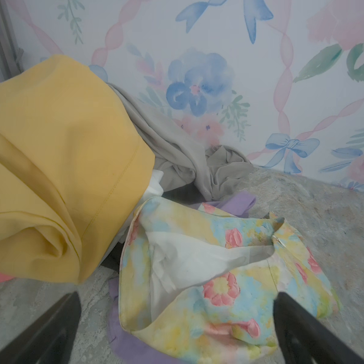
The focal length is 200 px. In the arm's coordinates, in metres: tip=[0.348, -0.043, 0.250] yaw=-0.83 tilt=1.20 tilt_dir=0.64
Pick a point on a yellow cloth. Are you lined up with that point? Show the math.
Yellow cloth: at (31, 177)
Spot straight below the gripper: (130, 353)
Offset right in the image ≈ -0.132 m
Offset up in the image ≈ 0.126 m
Image right, in the arm's axes = (cos(yaw), sin(yaw)) = (cos(-0.83), sin(-0.83)) = (0.675, -0.738)
Image up, in the arm's axes = (-sin(yaw), cos(yaw)) = (0.738, 0.675)
Move = offset right × image right + offset up × image up = -0.132 × (0.675, -0.738) + 0.126 × (0.738, 0.675) = (0.004, 0.182) m
Goal = tip + move = (0.348, -0.043) + (0.004, 0.182) = (0.352, 0.139) m
Distance to move = √(0.004² + 0.182²) = 0.182 m
Lined up (within 0.02 m)? 0.182 ≥ 0.02, so no
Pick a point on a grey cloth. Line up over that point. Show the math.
Grey cloth: at (172, 147)
Spot straight below the gripper: (130, 353)
Offset right in the image ≈ 0.025 m
Offset up in the image ≈ 0.248 m
Image right, in the arm's axes = (cos(yaw), sin(yaw)) = (cos(-0.83), sin(-0.83)) = (0.675, -0.738)
Image up, in the arm's axes = (-sin(yaw), cos(yaw)) = (0.738, 0.675)
Move = offset right × image right + offset up × image up = 0.025 × (0.675, -0.738) + 0.248 × (0.738, 0.675) = (0.200, 0.149) m
Goal = tip + move = (0.348, -0.043) + (0.200, 0.149) = (0.548, 0.106) m
Distance to move = √(0.200² + 0.149²) = 0.249 m
Already lined up (within 0.02 m)? 0.249 ≥ 0.02, so no
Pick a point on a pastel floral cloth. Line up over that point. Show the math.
Pastel floral cloth: at (245, 293)
Spot straight below the gripper: (130, 353)
Offset right in the image ≈ 0.133 m
Offset up in the image ≈ 0.053 m
Image right, in the arm's axes = (cos(yaw), sin(yaw)) = (cos(-0.83), sin(-0.83)) = (0.675, -0.738)
Image up, in the arm's axes = (-sin(yaw), cos(yaw)) = (0.738, 0.675)
Move = offset right × image right + offset up × image up = 0.133 × (0.675, -0.738) + 0.053 × (0.738, 0.675) = (0.129, -0.062) m
Goal = tip + move = (0.348, -0.043) + (0.129, -0.062) = (0.477, -0.105) m
Distance to move = √(0.129² + (-0.062)²) = 0.143 m
Already lined up (within 0.02 m)? 0.143 ≥ 0.02, so no
